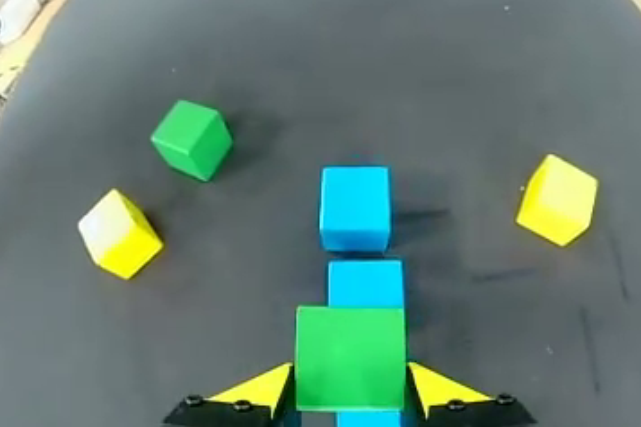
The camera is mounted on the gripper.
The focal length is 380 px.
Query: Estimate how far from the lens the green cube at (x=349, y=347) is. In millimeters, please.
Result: I'd estimate 104mm.
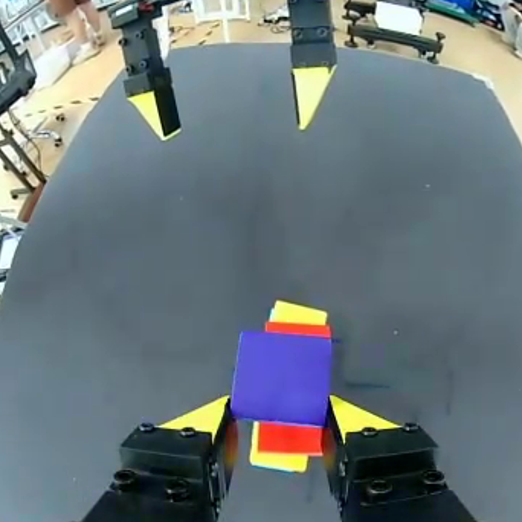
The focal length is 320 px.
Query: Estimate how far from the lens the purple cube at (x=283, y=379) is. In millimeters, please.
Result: I'd estimate 98mm.
